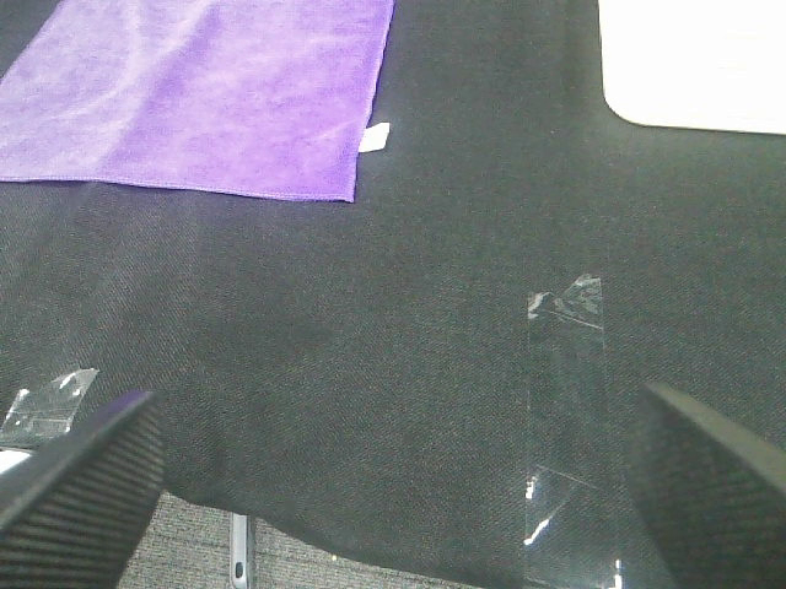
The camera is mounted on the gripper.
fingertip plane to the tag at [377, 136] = 36.3 centimetres
